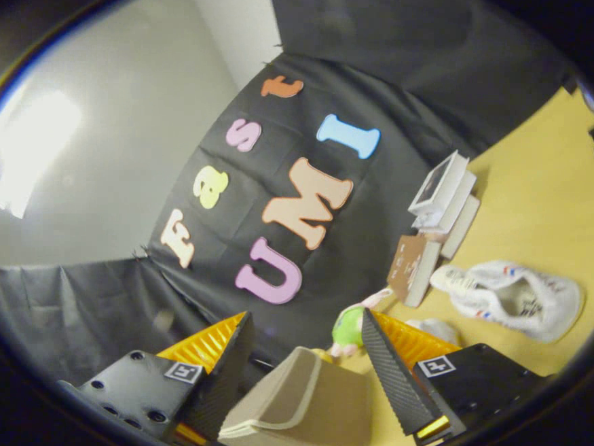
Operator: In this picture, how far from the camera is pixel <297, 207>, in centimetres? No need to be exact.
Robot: 104 cm
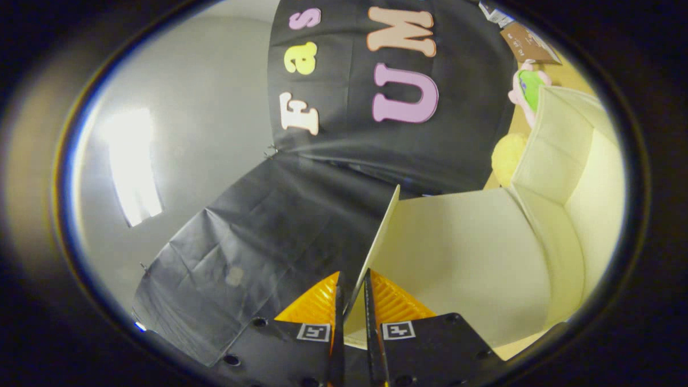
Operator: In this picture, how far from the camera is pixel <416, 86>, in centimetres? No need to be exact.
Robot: 64 cm
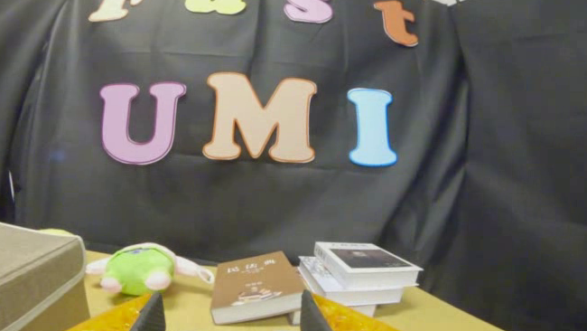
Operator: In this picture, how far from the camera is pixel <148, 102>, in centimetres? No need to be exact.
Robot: 89 cm
